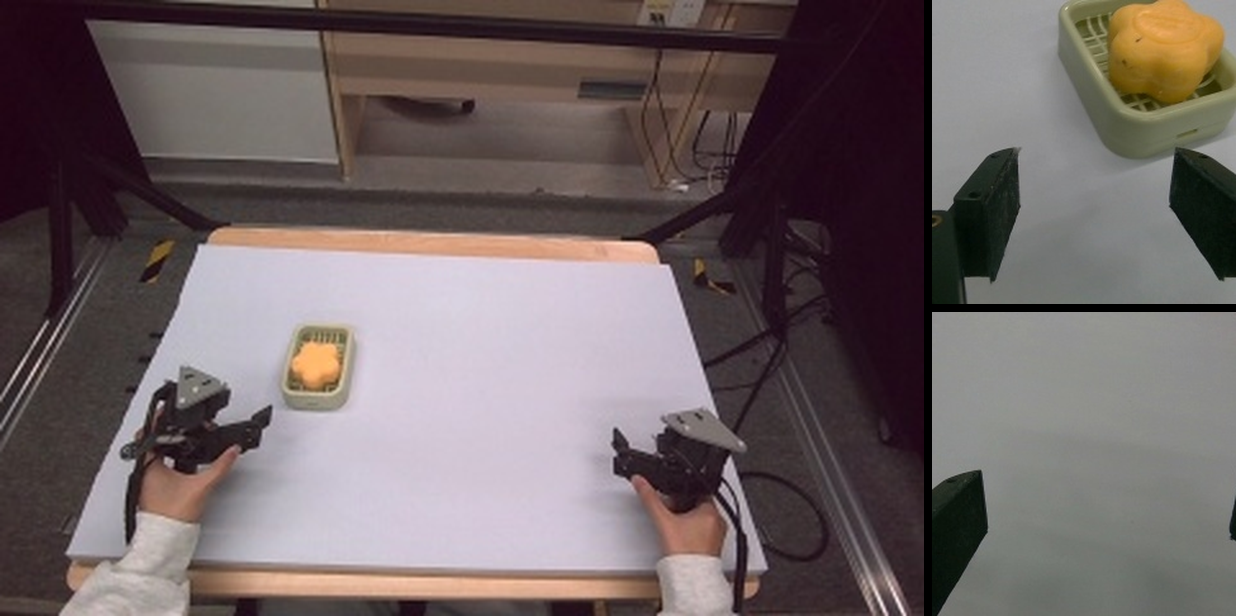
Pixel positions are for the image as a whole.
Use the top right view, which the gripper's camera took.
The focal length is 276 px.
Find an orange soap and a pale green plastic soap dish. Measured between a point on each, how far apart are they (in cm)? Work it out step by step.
Orange soap: at (1164, 48), depth ≈ 13.6 cm
Pale green plastic soap dish: at (1127, 119), depth ≈ 14.0 cm
Difference in the image plane ≈ 3.9 cm
Depth difference = 14.0 − 13.6 = 0.4 cm
Straight-line distance = √(difference in the image plane² + depth difference²) = √(3.9² + 0.4²) = 3.9 cm
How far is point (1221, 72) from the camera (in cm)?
16.1
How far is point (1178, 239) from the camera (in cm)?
13.5
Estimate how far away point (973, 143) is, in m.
0.169
